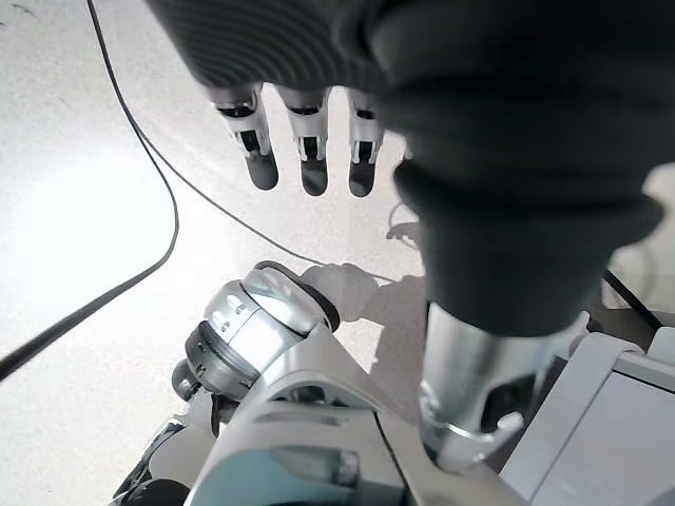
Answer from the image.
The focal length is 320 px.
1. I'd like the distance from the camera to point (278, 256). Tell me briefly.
Roughly 615 mm.
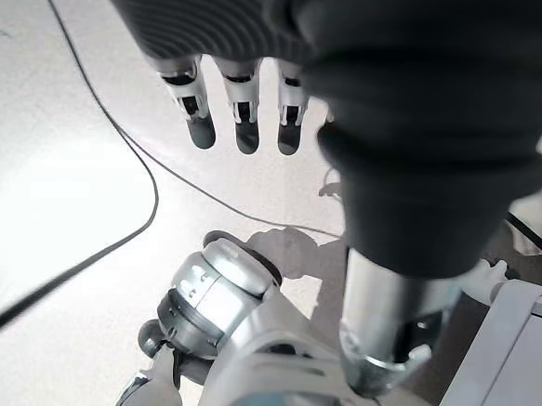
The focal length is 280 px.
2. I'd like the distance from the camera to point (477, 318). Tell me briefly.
Roughly 667 mm.
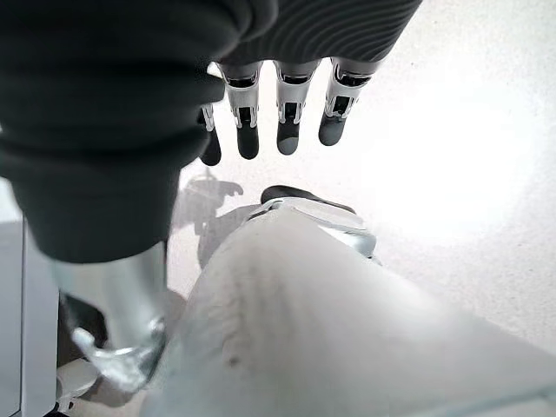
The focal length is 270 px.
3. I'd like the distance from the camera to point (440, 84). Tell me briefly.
Roughly 495 mm.
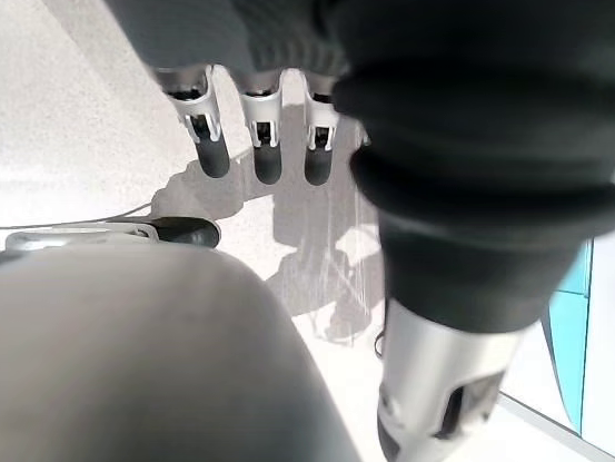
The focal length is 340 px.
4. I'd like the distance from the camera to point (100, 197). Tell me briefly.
Roughly 579 mm.
